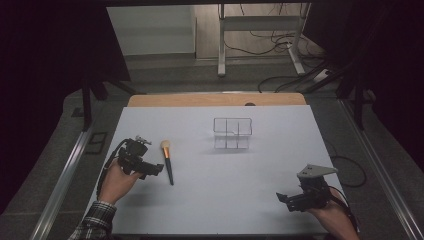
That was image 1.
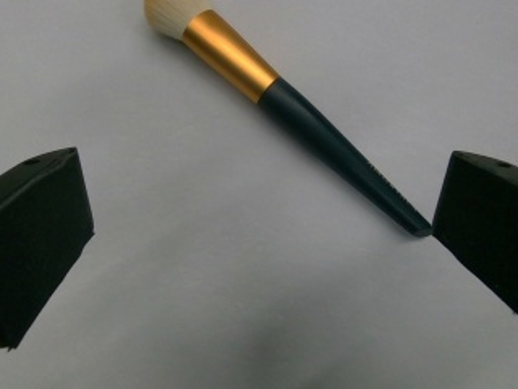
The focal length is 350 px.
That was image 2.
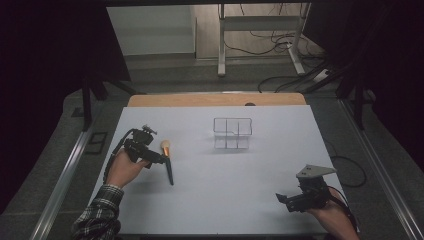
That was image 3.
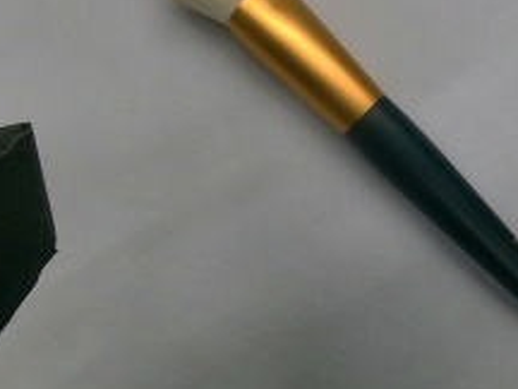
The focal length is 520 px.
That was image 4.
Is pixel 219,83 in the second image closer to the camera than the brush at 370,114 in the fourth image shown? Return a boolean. False
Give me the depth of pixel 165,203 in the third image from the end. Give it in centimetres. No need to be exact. ~16 cm
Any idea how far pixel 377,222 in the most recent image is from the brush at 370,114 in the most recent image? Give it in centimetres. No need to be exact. ~3 cm
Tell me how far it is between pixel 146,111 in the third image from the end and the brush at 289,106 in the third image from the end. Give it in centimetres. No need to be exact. ~7 cm
